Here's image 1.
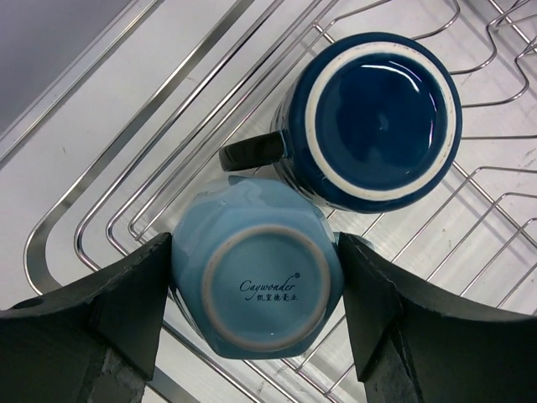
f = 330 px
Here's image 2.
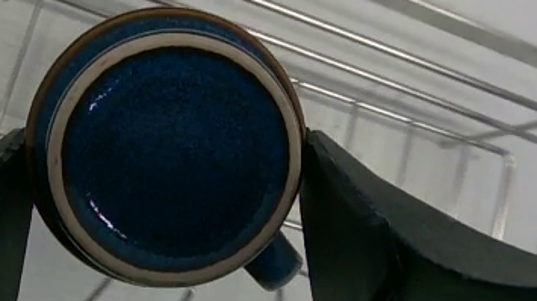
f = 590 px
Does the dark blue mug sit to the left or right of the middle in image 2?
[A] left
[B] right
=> A
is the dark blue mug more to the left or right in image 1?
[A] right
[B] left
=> A
